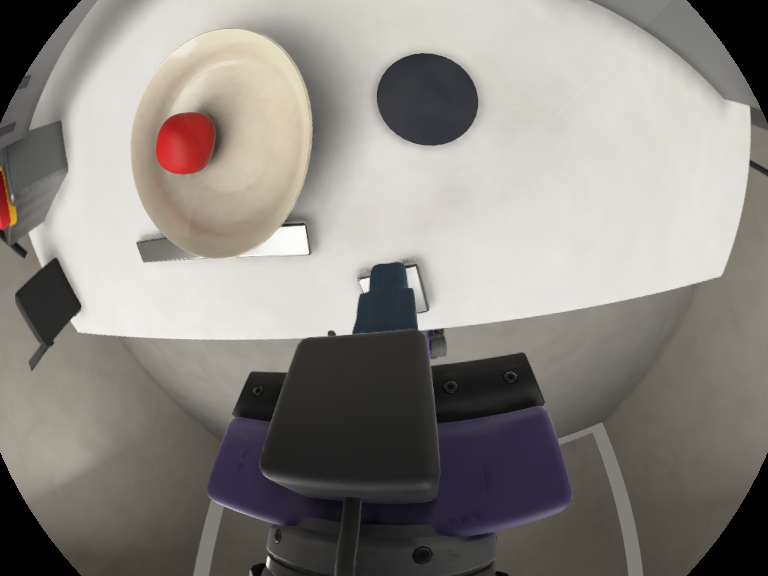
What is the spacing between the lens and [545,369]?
62.88 inches

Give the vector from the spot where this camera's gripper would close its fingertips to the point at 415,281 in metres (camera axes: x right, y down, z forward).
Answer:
(0.022, -0.002, 0.054)

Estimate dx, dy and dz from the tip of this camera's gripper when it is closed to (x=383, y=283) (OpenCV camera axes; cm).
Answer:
(-0.5, 0.2, -2.6)

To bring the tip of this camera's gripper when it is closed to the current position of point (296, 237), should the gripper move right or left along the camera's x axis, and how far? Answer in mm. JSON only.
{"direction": "left", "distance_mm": 75}

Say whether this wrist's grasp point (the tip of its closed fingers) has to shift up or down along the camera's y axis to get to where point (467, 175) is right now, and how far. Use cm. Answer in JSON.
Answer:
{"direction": "up", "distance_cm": 8.0}

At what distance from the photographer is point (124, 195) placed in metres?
0.167

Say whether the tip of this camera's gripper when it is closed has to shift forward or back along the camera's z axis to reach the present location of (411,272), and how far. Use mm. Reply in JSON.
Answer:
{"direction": "forward", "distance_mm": 49}

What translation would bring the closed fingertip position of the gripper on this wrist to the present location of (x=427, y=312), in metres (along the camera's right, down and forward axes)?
(0.038, 0.028, 0.084)

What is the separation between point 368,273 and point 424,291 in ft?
0.169

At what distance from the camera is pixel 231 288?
0.235 meters

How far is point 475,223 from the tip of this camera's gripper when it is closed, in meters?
0.090

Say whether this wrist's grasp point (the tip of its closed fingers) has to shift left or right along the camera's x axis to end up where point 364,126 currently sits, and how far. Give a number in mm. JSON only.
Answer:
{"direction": "left", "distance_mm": 18}

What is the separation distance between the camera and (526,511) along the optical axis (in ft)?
0.104

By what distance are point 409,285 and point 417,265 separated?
0.020 meters

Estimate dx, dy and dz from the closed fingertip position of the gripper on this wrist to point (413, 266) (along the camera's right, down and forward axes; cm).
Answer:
(2.0, -1.4, 4.7)

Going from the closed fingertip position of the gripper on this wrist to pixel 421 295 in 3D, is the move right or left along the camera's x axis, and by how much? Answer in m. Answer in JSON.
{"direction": "right", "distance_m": 0.029}

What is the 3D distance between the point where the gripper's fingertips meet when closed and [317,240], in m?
0.083

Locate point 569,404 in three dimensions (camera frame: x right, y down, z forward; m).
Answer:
(2.000, 1.256, 1.993)

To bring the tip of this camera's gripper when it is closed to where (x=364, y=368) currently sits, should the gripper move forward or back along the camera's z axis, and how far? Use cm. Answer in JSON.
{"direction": "back", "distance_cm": 11.0}

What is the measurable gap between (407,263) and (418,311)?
5.0cm
